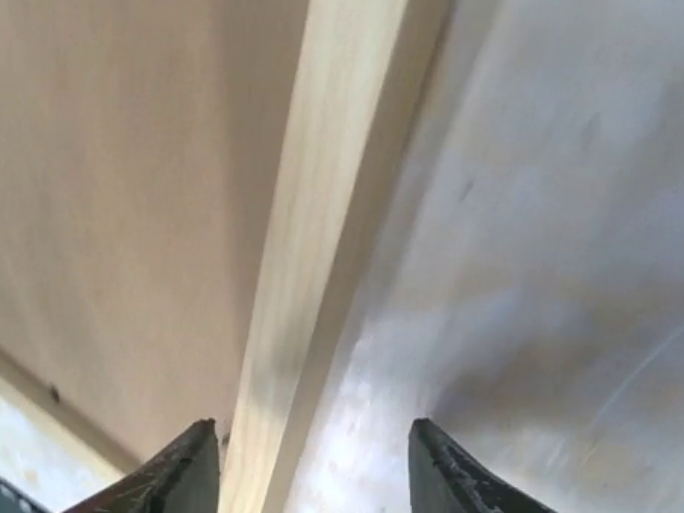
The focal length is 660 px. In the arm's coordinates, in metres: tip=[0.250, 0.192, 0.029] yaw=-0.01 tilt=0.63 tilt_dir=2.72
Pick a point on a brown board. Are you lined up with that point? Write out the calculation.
Brown board: at (21, 120)
Going straight down, the gripper lands at: (353, 391)
Gap right in the image ≈ -0.099 m
Gap up in the image ≈ 0.050 m
Image right, in the arm's axes = (cos(yaw), sin(yaw)) = (cos(-0.01), sin(-0.01)) = (1.000, -0.010)
Image up, in the arm's axes = (-sin(yaw), cos(yaw)) = (0.010, 1.000)
Move = gap right × image right + gap up × image up = -0.099 × (1.000, -0.010) + 0.050 × (0.010, 1.000) = (-0.099, 0.051) m
New position = tip + move = (0.250, 0.192) + (-0.099, 0.051) = (0.151, 0.243) m
Length of the move = √((-0.099)² + 0.051²) = 0.111 m
Lined up (within 0.02 m)? 0.111 ≥ 0.02, so no
